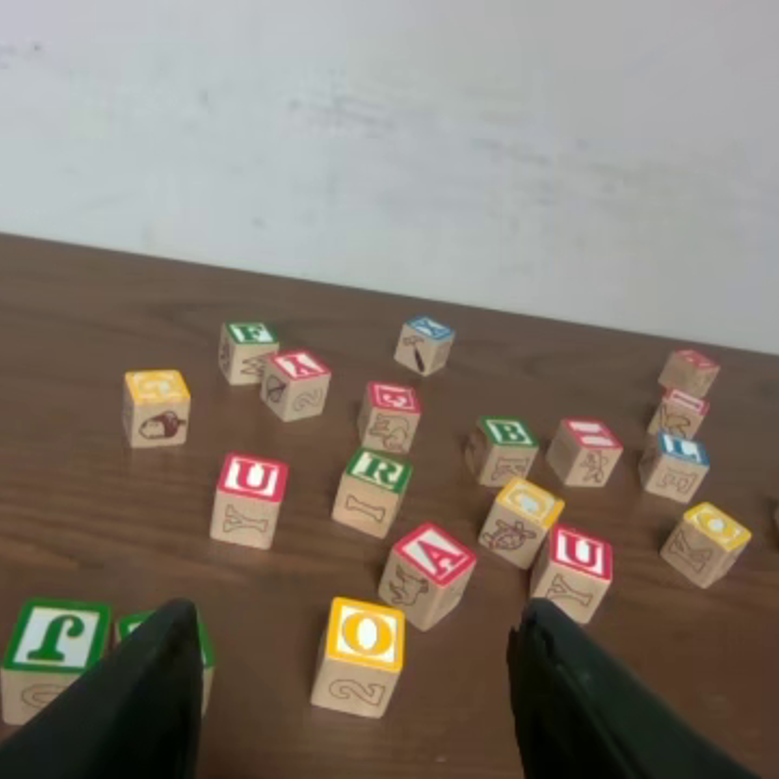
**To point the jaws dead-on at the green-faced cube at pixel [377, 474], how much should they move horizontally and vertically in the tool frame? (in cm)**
Go 1.4 cm right and 12.2 cm down.

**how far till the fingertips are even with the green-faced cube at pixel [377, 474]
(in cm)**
The green-faced cube at pixel [377, 474]: 22.8 cm.

